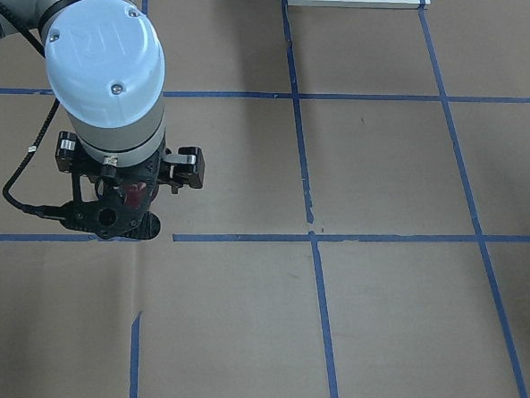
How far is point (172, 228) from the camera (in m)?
0.864
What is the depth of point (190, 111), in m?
0.956
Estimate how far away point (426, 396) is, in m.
0.767
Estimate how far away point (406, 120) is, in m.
0.973
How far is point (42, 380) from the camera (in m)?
0.755
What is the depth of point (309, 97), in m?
0.984
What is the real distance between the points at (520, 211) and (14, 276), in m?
0.719
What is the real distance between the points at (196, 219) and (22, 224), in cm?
23.9
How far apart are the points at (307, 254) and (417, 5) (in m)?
0.515
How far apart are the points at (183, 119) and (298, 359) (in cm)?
38.0
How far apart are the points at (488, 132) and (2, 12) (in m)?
0.797
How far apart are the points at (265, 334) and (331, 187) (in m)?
0.237
